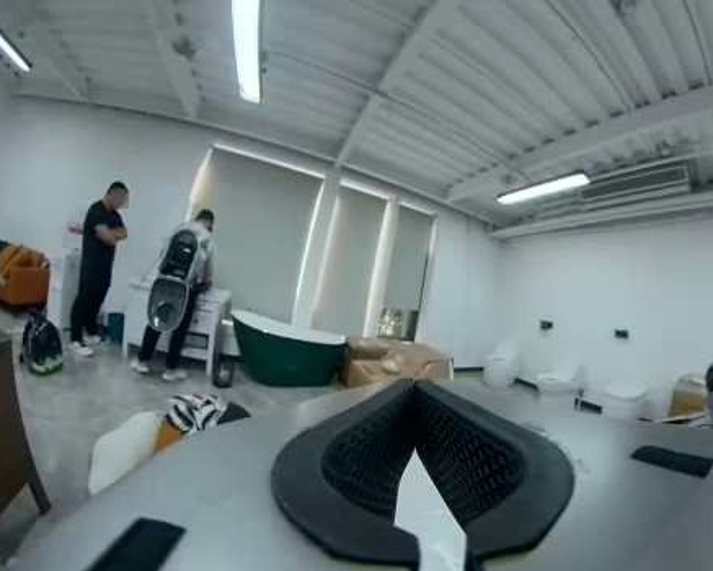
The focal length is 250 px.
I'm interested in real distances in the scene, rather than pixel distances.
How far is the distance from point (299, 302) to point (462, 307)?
2.521 metres

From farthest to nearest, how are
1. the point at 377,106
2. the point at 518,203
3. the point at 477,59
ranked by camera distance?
the point at 518,203 → the point at 377,106 → the point at 477,59

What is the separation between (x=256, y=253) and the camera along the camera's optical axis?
9.934 feet

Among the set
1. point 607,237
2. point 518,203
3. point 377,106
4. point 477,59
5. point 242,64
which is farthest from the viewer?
point 518,203

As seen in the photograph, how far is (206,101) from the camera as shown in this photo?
2241mm

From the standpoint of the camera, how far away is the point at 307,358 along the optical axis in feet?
8.100

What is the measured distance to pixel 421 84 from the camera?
5.106ft

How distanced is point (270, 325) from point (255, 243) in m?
1.047

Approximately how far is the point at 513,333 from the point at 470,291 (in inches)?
39.78

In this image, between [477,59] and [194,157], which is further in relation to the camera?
[194,157]

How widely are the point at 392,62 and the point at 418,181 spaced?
6.498ft

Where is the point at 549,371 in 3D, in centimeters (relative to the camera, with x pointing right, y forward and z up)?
(265.2, 276.7, -130.7)

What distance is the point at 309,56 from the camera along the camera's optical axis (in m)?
1.507

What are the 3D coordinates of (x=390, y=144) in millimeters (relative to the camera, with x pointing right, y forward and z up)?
(354, 2563, 1642)

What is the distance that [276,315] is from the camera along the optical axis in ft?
10.341

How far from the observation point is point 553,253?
2.928 m

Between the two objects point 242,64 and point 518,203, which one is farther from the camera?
point 518,203

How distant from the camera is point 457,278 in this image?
373.4 centimetres

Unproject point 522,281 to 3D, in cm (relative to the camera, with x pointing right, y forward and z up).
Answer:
(269.1, 343.3, 1.9)

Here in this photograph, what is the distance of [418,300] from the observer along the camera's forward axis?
146.08 inches

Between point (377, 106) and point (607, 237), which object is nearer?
point (377, 106)

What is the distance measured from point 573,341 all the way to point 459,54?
3.548 metres

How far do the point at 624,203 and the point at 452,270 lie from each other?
2583 millimetres
